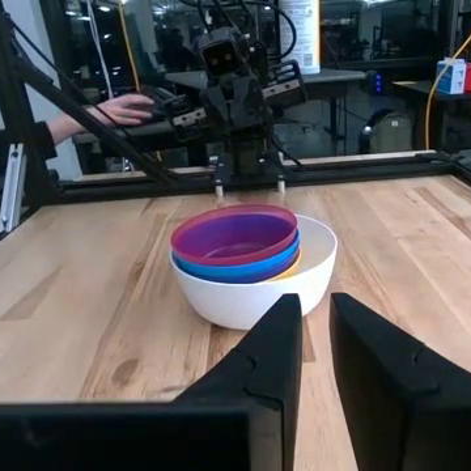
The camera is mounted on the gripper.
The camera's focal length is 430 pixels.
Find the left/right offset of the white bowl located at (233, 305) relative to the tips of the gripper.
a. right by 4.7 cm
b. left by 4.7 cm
b.
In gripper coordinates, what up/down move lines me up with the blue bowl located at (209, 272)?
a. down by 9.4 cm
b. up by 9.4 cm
a.
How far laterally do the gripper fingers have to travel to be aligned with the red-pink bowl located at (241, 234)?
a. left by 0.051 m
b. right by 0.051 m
a.
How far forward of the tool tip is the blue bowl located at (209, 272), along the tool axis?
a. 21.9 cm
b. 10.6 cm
a.
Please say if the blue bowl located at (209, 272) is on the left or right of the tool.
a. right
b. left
b.
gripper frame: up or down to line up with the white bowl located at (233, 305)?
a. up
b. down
b.
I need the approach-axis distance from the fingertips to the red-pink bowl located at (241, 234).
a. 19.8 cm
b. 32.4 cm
b.
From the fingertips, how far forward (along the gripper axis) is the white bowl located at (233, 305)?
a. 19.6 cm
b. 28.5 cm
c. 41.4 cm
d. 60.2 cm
a.
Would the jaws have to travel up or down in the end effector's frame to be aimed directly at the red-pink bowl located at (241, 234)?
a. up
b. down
b.
